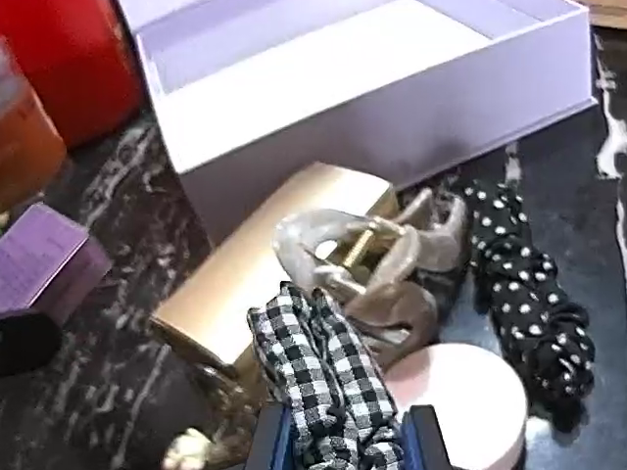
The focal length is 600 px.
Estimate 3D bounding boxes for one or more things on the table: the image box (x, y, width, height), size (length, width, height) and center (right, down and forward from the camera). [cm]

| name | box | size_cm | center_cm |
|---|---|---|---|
| black polka dot scrunchie | [463, 182, 132, 234] | [9.3, 2.9, 2.8] | [7.5, 2.2, 21.2] |

